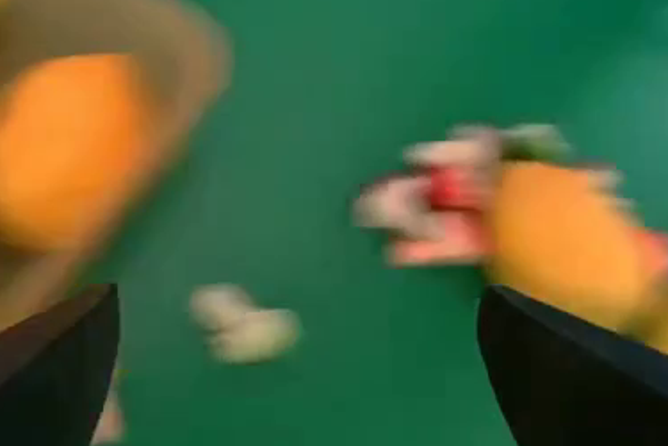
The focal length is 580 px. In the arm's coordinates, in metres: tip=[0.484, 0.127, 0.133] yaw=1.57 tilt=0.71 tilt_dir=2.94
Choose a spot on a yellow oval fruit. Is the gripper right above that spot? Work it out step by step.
Yellow oval fruit: pixel (569, 259)
Going straight down, the gripper lands at: (222, 368)
Error right in the image ~ 0.131 m
Error up in the image ~ 0.038 m
Image right, in the arm's axes = (cos(yaw), sin(yaw)) = (cos(1.57), sin(1.57)) = (0.001, 1.000)
Image up, in the arm's axes = (-sin(yaw), cos(yaw)) = (-1.000, 0.001)
Move = error right * image right + error up * image up = 0.131 * (0.001, 1.000) + 0.038 * (-1.000, 0.001) = (-0.038, 0.131) m
New position = tip + move = (0.484, 0.127) + (-0.038, 0.131) = (0.446, 0.258) m
Length of the move = sqrt((-0.038)**2 + 0.131**2) = 0.136 m
Lined up (within 0.02 m)? 0.136 >= 0.02, so no
